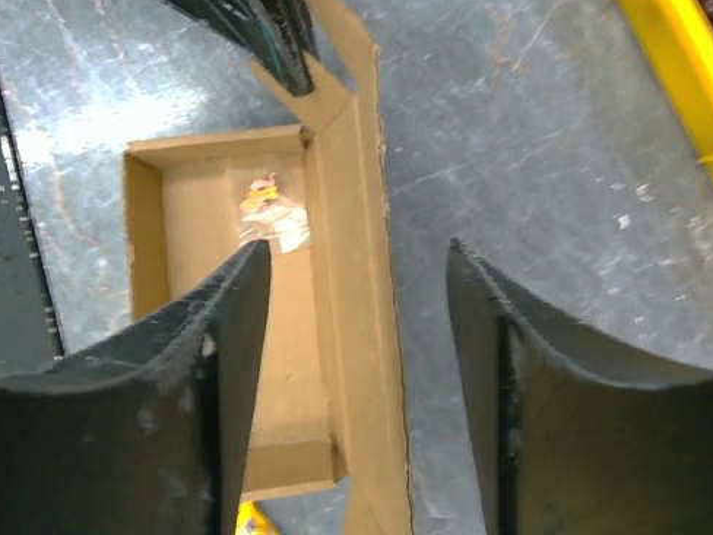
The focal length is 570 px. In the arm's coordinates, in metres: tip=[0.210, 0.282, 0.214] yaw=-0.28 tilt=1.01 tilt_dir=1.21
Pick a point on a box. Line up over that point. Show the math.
Box: at (336, 183)
Where the gripper would land: (331, 255)
Gap right in the picture ≈ 0.002 m
Gap up in the picture ≈ 0.030 m
Picture right, in the arm's axes = (cos(yaw), sin(yaw)) = (cos(-0.28), sin(-0.28)) = (0.961, -0.276)
Picture up, in the arm's axes = (-sin(yaw), cos(yaw)) = (0.276, 0.961)
Move = gap right * picture right + gap up * picture up = 0.002 * (0.961, -0.276) + 0.030 * (0.276, 0.961) = (0.010, 0.028) m
New position = tip + move = (0.210, 0.282) + (0.010, 0.028) = (0.220, 0.310) m
Length of the move = sqrt(0.010^2 + 0.028^2) = 0.030 m
Already lined up (within 0.02 m)? 0.030 >= 0.02, so no
